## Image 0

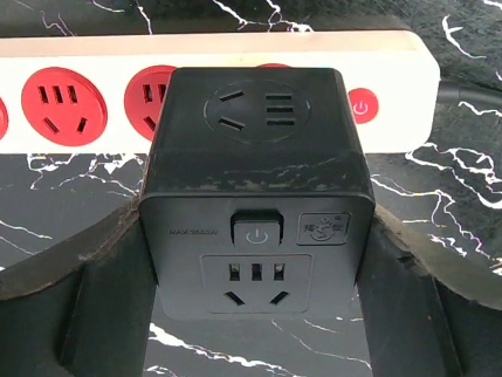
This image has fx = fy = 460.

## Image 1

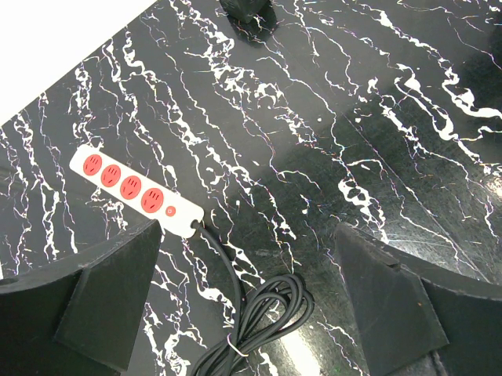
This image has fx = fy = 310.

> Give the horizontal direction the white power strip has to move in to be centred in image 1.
right
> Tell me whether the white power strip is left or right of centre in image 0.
right
